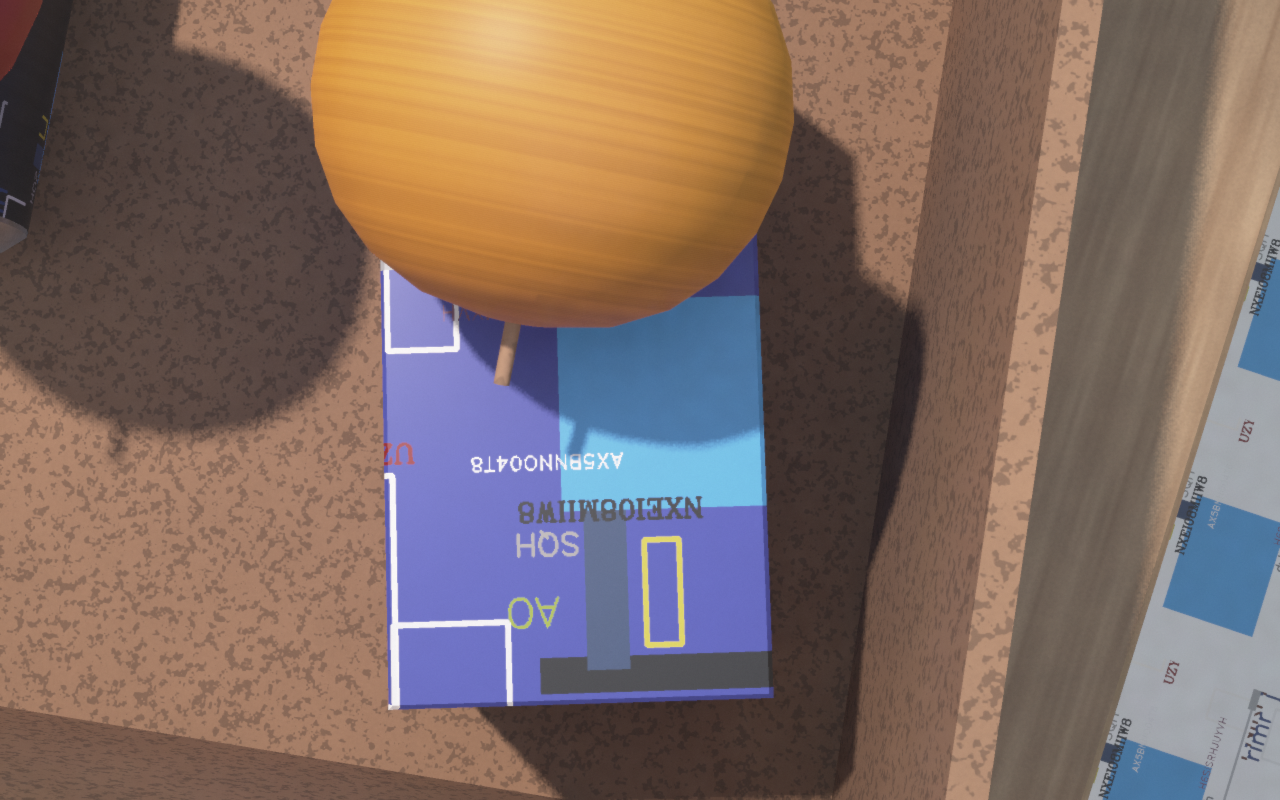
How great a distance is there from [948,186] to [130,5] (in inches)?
7.30

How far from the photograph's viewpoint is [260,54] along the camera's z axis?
37.1 cm

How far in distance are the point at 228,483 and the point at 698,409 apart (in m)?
0.128

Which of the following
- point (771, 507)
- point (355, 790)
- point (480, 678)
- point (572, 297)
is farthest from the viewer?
point (771, 507)

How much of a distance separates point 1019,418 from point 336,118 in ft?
0.357

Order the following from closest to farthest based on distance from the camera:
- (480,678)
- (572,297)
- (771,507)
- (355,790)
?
(572,297)
(480,678)
(355,790)
(771,507)

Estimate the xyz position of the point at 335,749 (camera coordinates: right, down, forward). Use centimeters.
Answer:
(-6.6, 7.5, 35.9)

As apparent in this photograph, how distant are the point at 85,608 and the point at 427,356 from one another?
0.124 metres

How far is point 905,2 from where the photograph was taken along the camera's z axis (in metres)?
0.372

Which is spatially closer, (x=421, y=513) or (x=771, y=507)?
(x=421, y=513)

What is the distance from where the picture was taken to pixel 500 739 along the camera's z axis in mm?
359

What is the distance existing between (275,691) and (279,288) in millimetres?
88

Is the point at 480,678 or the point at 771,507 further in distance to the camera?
the point at 771,507

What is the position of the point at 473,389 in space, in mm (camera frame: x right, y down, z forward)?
(-29, -2, 286)

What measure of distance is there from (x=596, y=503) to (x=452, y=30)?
0.312 feet

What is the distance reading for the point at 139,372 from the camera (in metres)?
0.365

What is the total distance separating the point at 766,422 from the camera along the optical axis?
0.365m

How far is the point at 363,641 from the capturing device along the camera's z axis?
361 millimetres

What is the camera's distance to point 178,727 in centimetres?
35.9

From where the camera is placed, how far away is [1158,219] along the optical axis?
0.372m

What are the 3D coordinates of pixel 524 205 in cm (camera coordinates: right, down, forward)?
(-1.5, -2.6, 22.3)

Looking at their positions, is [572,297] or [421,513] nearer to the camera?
[572,297]

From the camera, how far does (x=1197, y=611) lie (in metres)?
1.081
